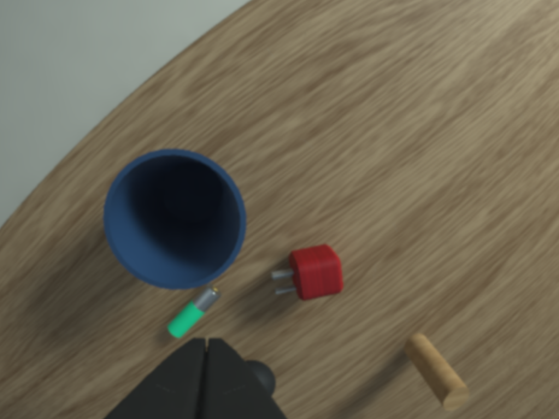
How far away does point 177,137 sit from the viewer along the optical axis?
252 mm

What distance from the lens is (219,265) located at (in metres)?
0.18

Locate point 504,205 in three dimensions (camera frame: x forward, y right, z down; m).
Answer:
(0.297, 0.204, -0.006)

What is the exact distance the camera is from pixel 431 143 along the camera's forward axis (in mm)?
276

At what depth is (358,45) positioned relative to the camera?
0.832ft

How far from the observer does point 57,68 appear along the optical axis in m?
0.89

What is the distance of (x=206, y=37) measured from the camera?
0.24 m

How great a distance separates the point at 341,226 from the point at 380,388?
17.0cm

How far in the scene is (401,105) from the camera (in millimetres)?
267

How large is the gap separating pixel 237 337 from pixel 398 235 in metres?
0.15

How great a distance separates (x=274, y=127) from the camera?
259 millimetres

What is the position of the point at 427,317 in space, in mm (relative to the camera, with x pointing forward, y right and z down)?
(310, 135, 95)
